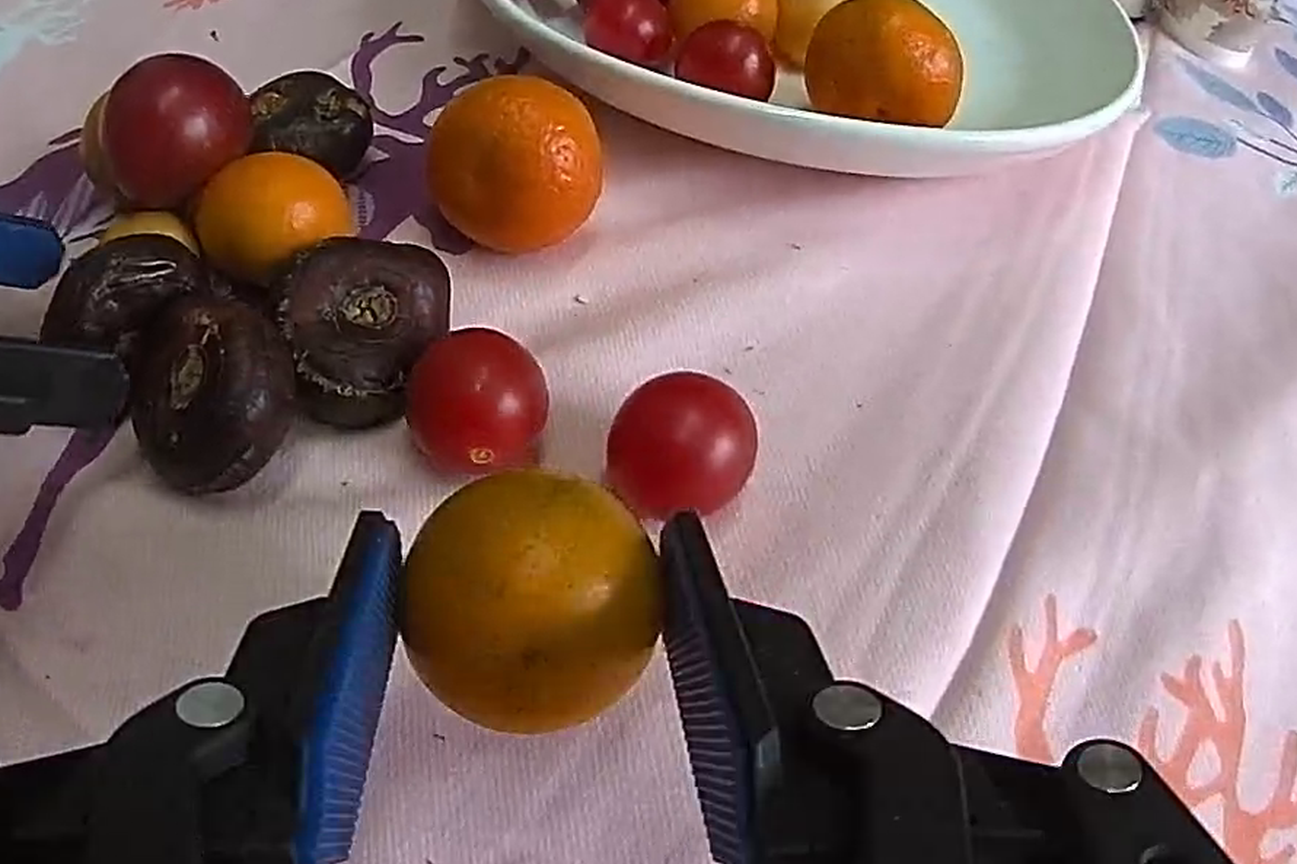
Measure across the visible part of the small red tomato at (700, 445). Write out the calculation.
Real size ≈ 2.9 cm
Endpoints: (606, 445), (757, 445)
Apparent size = 757 - 606 = 151 px
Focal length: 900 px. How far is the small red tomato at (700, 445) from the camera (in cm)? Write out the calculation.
Depth = focal length × real size / apparent size = 900 × 2.9 / 151 = 17.3 cm
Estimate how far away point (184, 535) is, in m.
0.175
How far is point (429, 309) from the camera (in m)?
0.198
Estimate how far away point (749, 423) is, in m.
0.170
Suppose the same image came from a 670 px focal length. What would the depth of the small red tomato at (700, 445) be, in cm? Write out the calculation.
Depth = focal length × real size / apparent size = 670 × 2.9 / 151 = 12.9 cm
